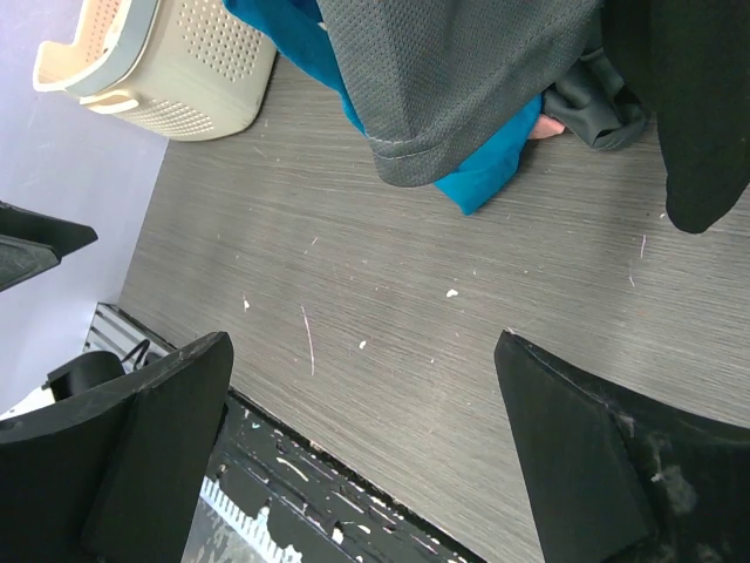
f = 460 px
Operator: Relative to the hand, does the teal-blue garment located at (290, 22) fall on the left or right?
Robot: Left.
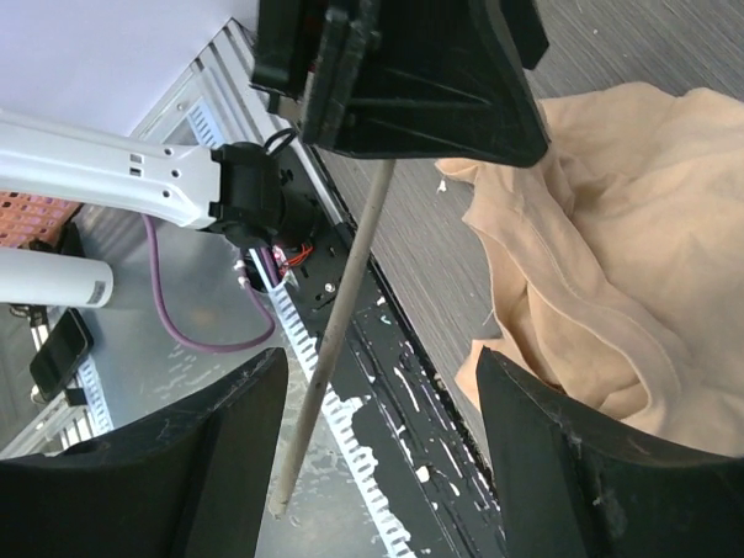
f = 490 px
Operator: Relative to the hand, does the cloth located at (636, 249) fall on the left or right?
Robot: Right.
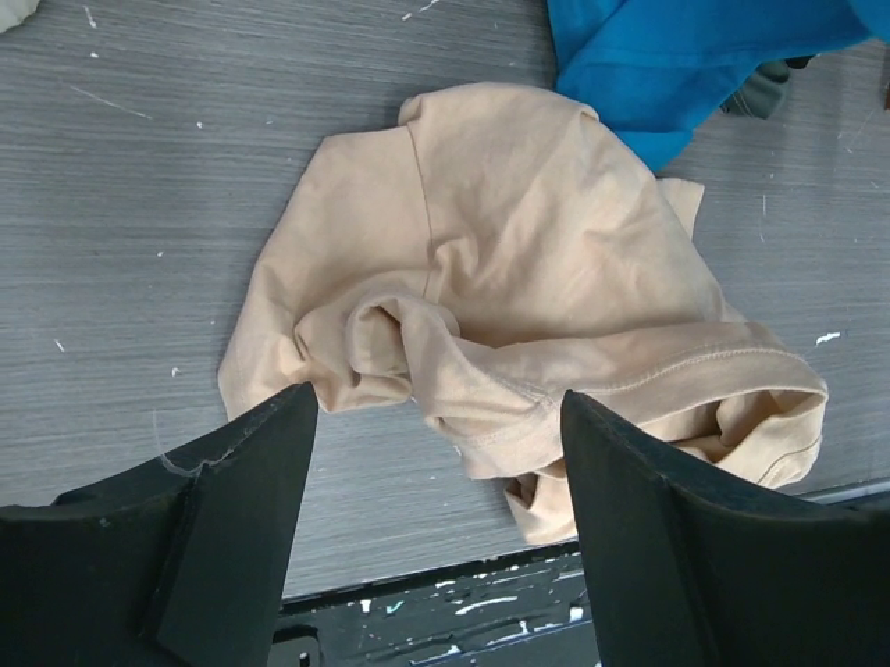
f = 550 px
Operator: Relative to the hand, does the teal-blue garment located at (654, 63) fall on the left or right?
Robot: Right.
